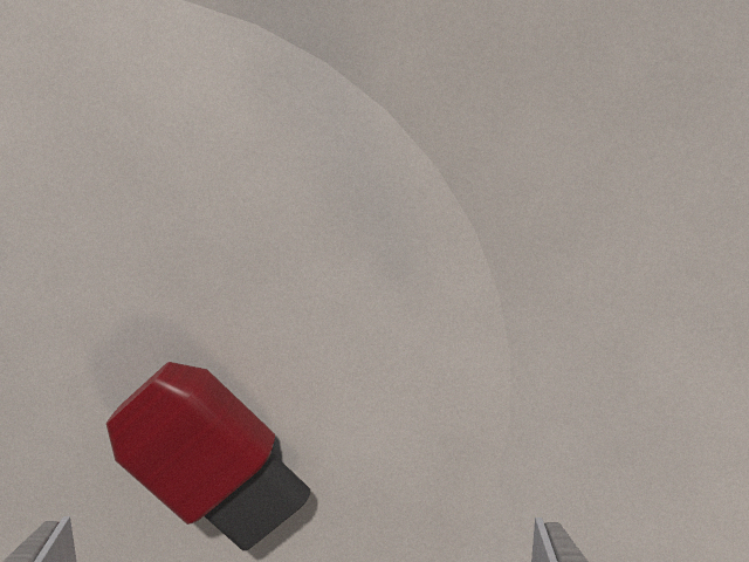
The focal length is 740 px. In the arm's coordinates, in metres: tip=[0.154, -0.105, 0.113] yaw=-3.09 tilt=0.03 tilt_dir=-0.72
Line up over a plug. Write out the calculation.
Plug: at (205, 454)
Going straight down, the gripper lands at: (324, 427)
Gap right in the image ≈ -0.021 m
Gap up in the image ≈ 0.001 m
Image right, in the arm's axes = (cos(yaw), sin(yaw)) = (cos(-3.09), sin(-3.09)) = (-0.999, -0.052)
Image up, in the arm's axes = (-sin(yaw), cos(yaw)) = (0.052, -0.999)
Move = gap right × image right + gap up × image up = -0.021 × (-0.999, -0.052) + 0.001 × (0.052, -0.999) = (0.021, 0.000) m
Target = tip + move = (0.154, -0.105) + (0.021, 0.000) = (0.175, -0.105) m
Distance to move = √(0.021² + 0.000²) = 0.021 m
Lined up already (within 0.02 m)? 0.021 ≥ 0.02, so no
